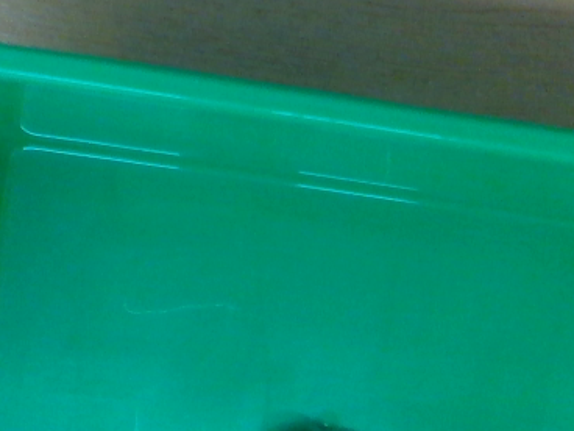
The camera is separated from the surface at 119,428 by 46.3 cm.
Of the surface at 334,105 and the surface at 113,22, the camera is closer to the surface at 334,105.
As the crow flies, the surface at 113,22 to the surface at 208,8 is 4.6 cm.
